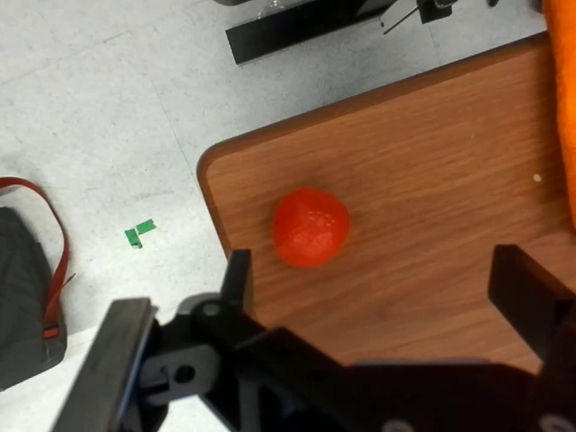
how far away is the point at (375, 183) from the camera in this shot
25.7 centimeters
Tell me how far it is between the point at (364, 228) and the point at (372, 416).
19.6 centimeters
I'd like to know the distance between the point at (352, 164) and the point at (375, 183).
1.8 centimeters
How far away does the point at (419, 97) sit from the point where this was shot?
24.8 centimeters
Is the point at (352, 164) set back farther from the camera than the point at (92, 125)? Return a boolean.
false
